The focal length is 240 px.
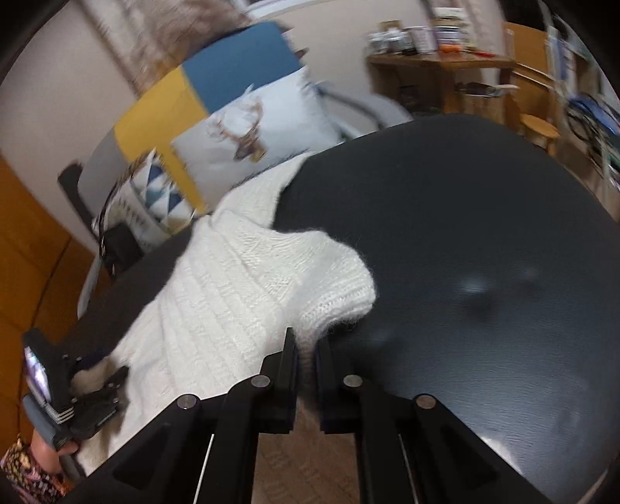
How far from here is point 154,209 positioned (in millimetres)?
714

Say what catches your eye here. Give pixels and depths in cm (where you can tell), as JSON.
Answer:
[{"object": "black table", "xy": [465, 233], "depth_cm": 18.2}, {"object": "deer-print pillow", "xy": [252, 128], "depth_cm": 63.1}, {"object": "wooden stool", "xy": [539, 132]}]

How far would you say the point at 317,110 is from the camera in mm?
669

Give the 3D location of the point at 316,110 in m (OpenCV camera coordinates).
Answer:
(0.035, -0.535, 0.665)

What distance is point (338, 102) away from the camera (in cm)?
51.3

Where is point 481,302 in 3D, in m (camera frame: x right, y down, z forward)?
(0.134, 0.024, 0.145)

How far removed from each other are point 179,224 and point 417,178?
0.81 meters

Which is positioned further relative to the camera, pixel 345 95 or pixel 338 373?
pixel 345 95

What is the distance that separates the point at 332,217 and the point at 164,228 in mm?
753

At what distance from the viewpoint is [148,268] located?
0.38m

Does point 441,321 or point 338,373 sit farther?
point 441,321

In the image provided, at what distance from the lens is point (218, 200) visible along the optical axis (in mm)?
742

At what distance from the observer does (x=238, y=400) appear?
0.07 meters

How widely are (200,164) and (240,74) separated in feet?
1.22

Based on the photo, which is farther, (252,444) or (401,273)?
(401,273)

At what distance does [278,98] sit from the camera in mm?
609

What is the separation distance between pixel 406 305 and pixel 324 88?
2.570ft

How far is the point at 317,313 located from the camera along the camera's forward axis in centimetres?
13.0
